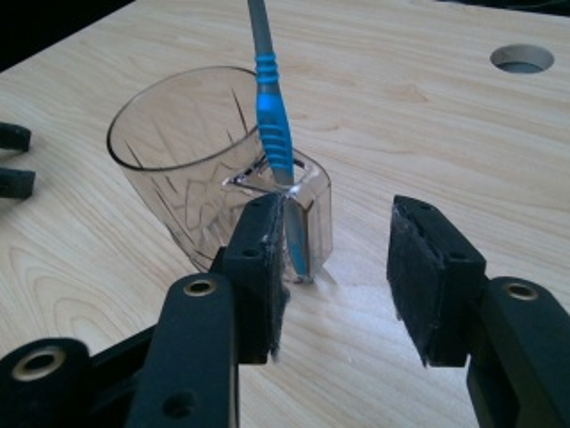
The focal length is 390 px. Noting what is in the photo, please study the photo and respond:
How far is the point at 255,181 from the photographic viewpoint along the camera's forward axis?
163 mm

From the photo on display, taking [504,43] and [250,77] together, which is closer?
[250,77]

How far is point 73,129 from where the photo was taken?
385 millimetres

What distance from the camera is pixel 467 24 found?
0.376 meters

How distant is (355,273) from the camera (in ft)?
0.722

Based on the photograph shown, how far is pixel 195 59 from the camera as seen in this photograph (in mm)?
431

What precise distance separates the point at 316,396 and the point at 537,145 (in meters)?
0.221

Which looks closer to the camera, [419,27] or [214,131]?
[214,131]

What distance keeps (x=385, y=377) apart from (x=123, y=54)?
465 millimetres

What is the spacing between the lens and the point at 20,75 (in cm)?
49.0

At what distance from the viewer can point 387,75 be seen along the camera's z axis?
13.52 inches

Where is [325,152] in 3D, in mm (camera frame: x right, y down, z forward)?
(31, -47, 293)

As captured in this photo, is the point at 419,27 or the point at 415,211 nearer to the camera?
the point at 415,211

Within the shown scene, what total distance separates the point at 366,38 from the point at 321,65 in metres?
0.062

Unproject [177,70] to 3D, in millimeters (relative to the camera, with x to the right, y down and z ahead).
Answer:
(-116, -155, 423)

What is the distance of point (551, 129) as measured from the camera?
26.4 centimetres

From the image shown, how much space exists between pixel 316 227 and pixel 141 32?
18.04 inches
